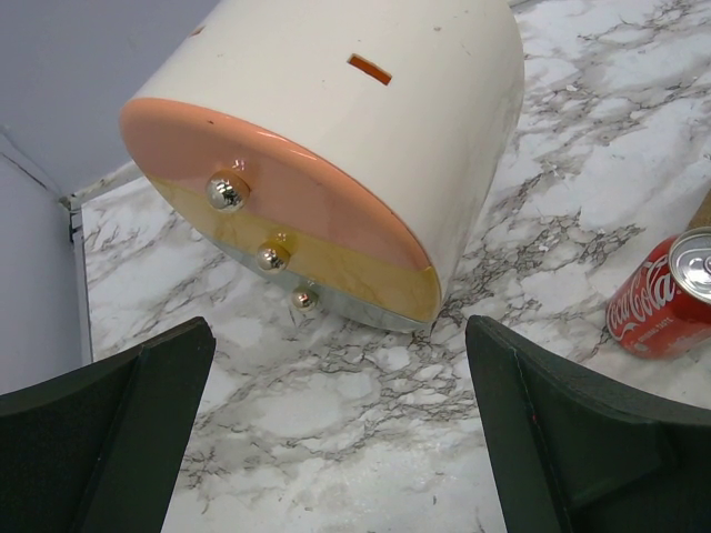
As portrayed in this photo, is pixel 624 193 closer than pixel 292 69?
No

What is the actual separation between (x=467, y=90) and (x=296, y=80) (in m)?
0.096

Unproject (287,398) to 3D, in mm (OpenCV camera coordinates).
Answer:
(-66, 114, 395)

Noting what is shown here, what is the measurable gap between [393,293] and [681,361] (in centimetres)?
25.5

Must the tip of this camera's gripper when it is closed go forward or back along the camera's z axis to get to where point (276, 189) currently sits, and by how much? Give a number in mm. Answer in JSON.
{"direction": "forward", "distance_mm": 75}

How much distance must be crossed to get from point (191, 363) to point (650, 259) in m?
0.291

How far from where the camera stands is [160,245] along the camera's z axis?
49.8cm

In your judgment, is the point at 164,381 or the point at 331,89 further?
the point at 331,89

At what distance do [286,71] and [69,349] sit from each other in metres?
0.441

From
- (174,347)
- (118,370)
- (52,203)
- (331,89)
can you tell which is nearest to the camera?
(118,370)

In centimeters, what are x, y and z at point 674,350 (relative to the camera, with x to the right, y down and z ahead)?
(23.1, 5.7, 31.5)

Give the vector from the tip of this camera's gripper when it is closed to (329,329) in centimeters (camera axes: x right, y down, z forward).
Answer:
(-2.2, 3.6, 26.6)

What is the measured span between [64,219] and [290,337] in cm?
38.0

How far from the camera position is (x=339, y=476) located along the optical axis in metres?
0.359

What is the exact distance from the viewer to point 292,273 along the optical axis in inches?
13.76

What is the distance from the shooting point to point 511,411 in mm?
107

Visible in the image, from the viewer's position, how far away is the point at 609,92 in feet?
1.535

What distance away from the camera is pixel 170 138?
0.754 ft

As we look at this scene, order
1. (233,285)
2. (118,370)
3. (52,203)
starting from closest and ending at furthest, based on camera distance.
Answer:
(118,370), (233,285), (52,203)

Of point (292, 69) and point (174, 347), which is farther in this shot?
point (292, 69)

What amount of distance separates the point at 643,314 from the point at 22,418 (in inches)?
13.45

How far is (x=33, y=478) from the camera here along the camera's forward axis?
0.068 meters

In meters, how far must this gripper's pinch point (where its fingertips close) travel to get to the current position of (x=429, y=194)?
0.101

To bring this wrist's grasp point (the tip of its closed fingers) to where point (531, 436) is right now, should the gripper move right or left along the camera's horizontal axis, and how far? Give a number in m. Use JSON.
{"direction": "right", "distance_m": 0.045}

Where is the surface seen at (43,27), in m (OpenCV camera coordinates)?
(-0.311, -0.242, 0.426)

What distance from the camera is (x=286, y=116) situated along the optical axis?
194 mm

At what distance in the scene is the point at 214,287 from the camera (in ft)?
1.508
